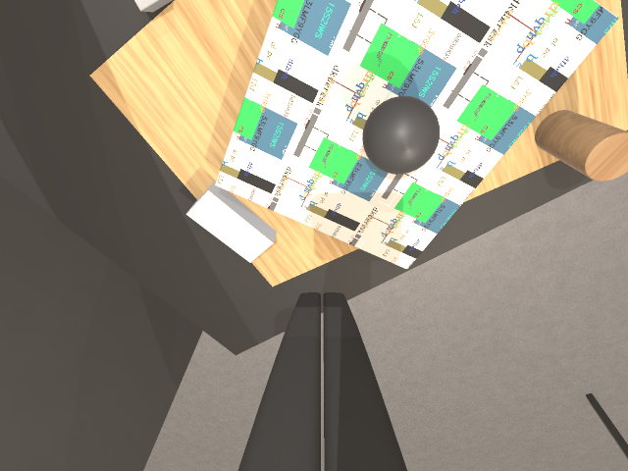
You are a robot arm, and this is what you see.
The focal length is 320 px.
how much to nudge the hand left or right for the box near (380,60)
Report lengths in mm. right: 44 millimetres
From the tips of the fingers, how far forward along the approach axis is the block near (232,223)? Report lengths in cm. 20.0 centimetres
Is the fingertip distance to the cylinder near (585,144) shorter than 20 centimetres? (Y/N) N
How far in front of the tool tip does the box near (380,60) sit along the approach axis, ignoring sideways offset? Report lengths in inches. 7.8 inches
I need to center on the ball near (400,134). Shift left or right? right
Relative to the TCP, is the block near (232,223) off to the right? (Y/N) N
